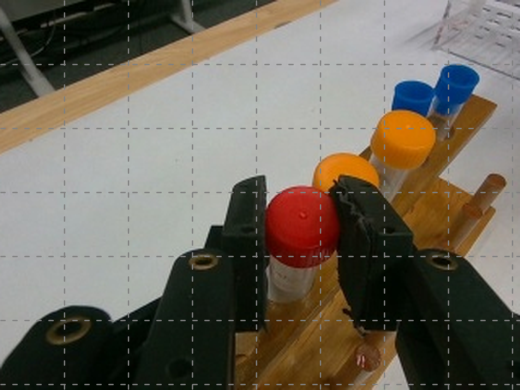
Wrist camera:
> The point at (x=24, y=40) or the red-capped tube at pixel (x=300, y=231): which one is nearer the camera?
the red-capped tube at pixel (x=300, y=231)
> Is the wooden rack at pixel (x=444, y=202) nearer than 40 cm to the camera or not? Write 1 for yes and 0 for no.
1
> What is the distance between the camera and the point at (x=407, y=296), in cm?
7.2 cm
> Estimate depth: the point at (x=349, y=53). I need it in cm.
40.4 cm
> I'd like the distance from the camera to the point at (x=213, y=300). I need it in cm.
6.0 cm
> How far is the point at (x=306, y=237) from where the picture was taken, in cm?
8.2 cm
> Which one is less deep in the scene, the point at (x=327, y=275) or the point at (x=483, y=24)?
the point at (x=327, y=275)
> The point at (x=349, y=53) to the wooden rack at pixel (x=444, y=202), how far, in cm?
23.5 cm
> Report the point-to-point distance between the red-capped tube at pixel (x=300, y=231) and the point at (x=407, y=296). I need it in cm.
2.6 cm
